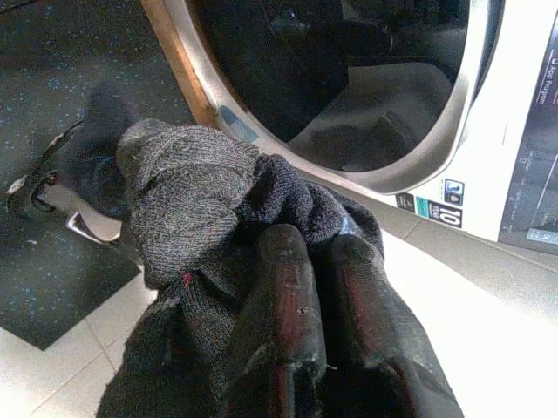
dark mat position in the image: 52,262
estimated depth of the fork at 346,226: no fork in this image
closer one (the spot at 271,311, the dark grey knit garment at 184,192): the spot at 271,311
